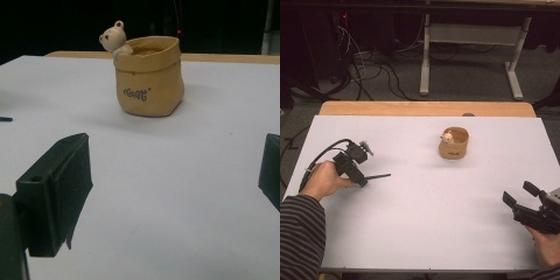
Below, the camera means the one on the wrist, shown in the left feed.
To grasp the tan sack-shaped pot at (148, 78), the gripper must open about 7.7 cm.
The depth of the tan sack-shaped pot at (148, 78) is 27.4 cm.
